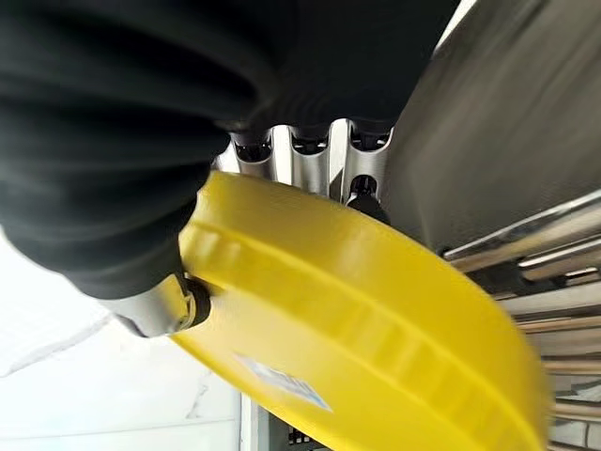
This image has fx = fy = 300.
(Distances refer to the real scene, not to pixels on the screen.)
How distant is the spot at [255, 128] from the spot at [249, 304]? 2.0 inches
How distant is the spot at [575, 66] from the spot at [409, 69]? 3.7 inches
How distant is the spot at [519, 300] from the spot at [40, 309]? 18.1 inches
